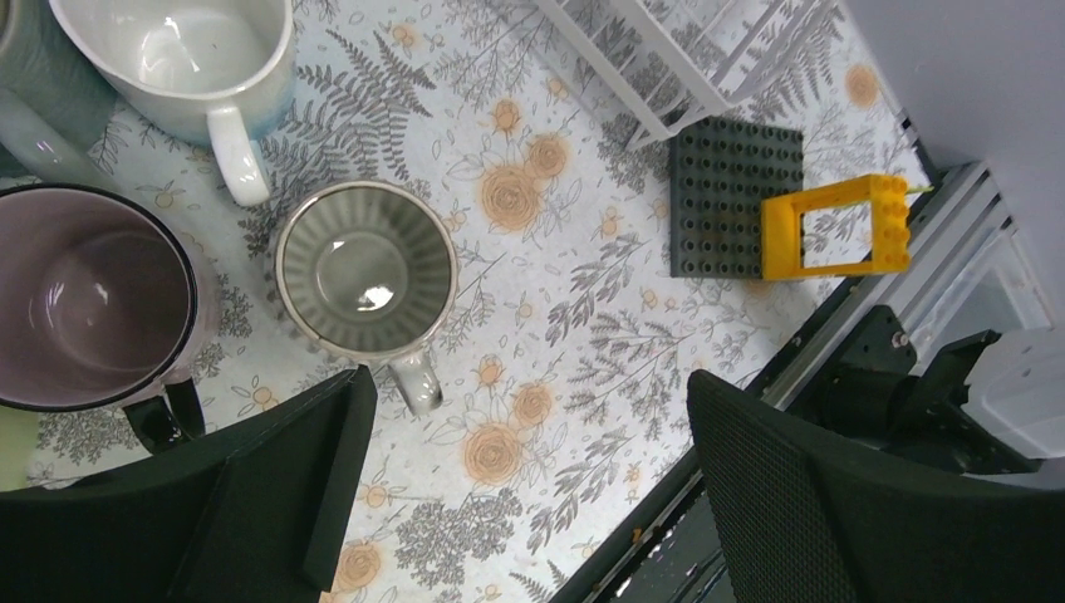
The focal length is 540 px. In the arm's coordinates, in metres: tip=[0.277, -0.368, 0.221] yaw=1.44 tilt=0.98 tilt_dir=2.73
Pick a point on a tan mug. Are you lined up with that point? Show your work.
Tan mug: at (364, 254)
Where the gripper would land if lowered straight down: (428, 355)
Gap right in the picture ≈ -0.028 m
Gap up in the picture ≈ 0.059 m
Picture right, in the arm's axes = (cos(yaw), sin(yaw)) = (cos(1.44), sin(1.44)) = (0.130, 0.991)
Picture up, in the arm's axes = (-sin(yaw), cos(yaw)) = (-0.991, 0.130)
Move = gap right * picture right + gap up * picture up = -0.028 * (0.130, 0.991) + 0.059 * (-0.991, 0.130) = (-0.062, -0.020) m
Goal = tip + move = (0.277, -0.368) + (-0.062, -0.020) = (0.215, -0.388) m
Distance to move = sqrt((-0.062)^2 + (-0.020)^2) = 0.065 m
Lined up (within 0.02 m)? 0.065 >= 0.02, so no
